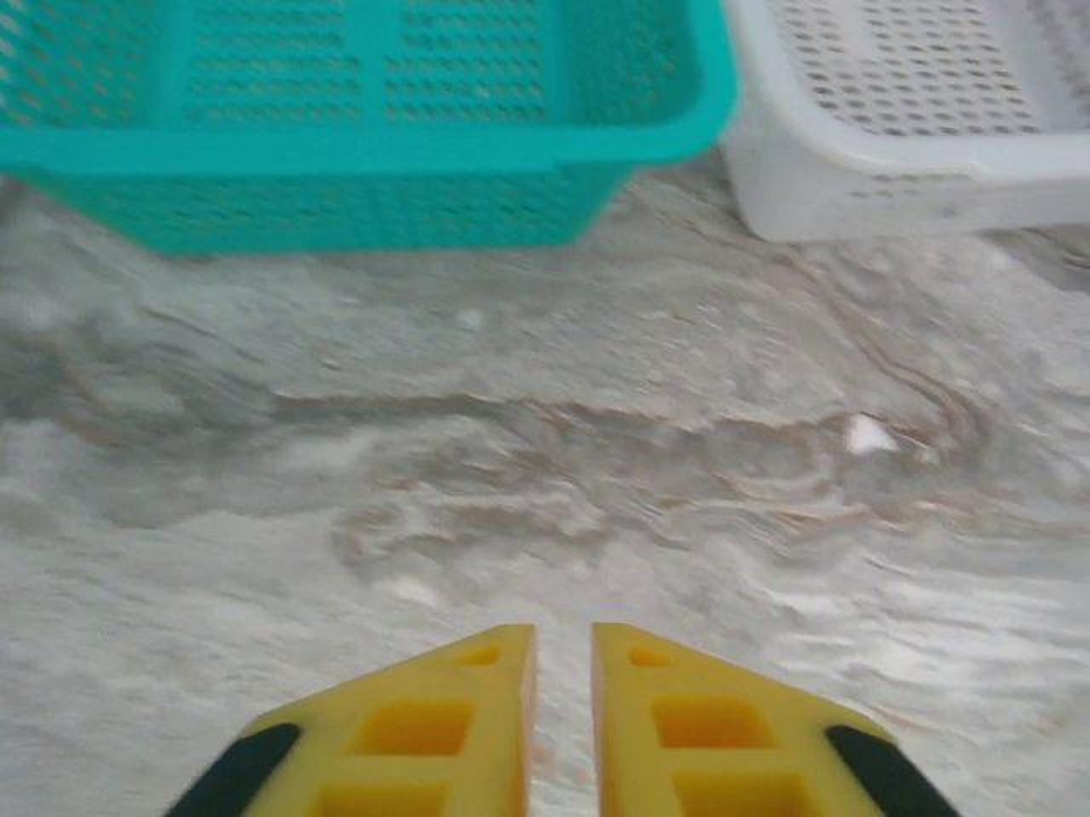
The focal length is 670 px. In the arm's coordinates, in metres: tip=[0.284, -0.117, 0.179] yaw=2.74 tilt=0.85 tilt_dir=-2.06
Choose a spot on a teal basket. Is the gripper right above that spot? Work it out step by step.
Teal basket: at (361, 111)
Going straight down, the gripper lands at: (518, 679)
Error right in the picture ~ -0.083 m
Error up in the picture ~ 0.251 m
Picture right, in the arm's axes = (cos(yaw), sin(yaw)) = (cos(2.74), sin(2.74)) = (-0.920, 0.391)
Picture up, in the arm's axes = (-sin(yaw), cos(yaw)) = (-0.391, -0.920)
Move = error right * picture right + error up * picture up = -0.083 * (-0.920, 0.391) + 0.251 * (-0.391, -0.920) = (-0.022, -0.263) m
New position = tip + move = (0.284, -0.117) + (-0.022, -0.263) = (0.262, -0.380) m
Distance to move = sqrt((-0.022)**2 + (-0.263)**2) = 0.264 m
Lined up (within 0.02 m)? 0.264 >= 0.02, so no
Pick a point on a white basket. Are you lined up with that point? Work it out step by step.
White basket: at (894, 118)
Going straight down, the gripper lands at: (518, 679)
Error right in the picture ~ 0.187 m
Error up in the picture ~ 0.269 m
Picture right, in the arm's axes = (cos(yaw), sin(yaw)) = (cos(2.74), sin(2.74)) = (-0.920, 0.391)
Picture up, in the arm's axes = (-sin(yaw), cos(yaw)) = (-0.391, -0.920)
Move = error right * picture right + error up * picture up = 0.187 * (-0.920, 0.391) + 0.269 * (-0.391, -0.920) = (-0.277, -0.174) m
New position = tip + move = (0.284, -0.117) + (-0.277, -0.174) = (0.007, -0.291) m
Distance to move = sqrt((-0.277)**2 + (-0.174)**2) = 0.327 m
Lined up (within 0.02 m)? 0.327 >= 0.02, so no
